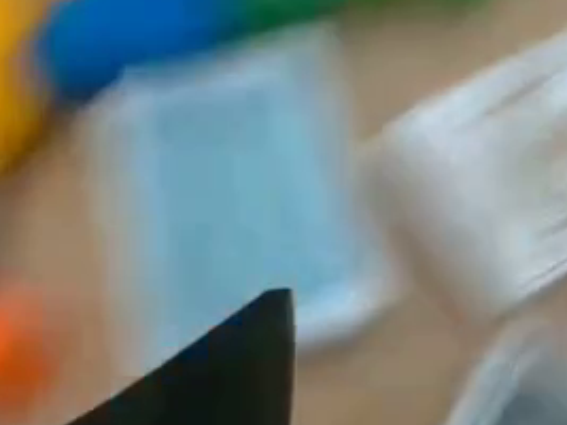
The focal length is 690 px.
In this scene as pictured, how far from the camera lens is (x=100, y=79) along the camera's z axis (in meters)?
0.22

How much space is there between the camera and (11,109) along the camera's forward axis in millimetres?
224

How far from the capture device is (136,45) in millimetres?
218

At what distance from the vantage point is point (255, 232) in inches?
8.02

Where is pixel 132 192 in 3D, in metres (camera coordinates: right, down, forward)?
(-0.043, -0.006, 0.210)

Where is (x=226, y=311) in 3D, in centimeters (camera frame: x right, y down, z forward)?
(-1.5, 2.7, 19.5)

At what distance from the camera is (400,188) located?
0.737ft

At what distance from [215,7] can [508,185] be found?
0.365ft

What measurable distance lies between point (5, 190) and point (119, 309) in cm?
5.6

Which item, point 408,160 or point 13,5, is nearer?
point 408,160

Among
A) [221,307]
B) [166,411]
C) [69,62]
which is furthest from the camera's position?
[69,62]

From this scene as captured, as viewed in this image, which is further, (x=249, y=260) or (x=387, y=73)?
(x=387, y=73)

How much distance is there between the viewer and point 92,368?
0.21 m

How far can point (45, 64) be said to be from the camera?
0.22 metres

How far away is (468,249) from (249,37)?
0.10 m

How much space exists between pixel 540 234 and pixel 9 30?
0.18 metres

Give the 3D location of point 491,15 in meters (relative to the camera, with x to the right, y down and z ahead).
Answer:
(0.079, -0.074, 0.249)

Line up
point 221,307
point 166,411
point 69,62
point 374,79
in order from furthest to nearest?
point 374,79 → point 69,62 → point 221,307 → point 166,411

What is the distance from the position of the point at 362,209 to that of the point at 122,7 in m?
0.10

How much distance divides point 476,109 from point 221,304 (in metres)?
0.10

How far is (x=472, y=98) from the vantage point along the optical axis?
22.1 cm

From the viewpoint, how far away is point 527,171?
0.21 meters

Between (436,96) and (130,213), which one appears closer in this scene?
(130,213)
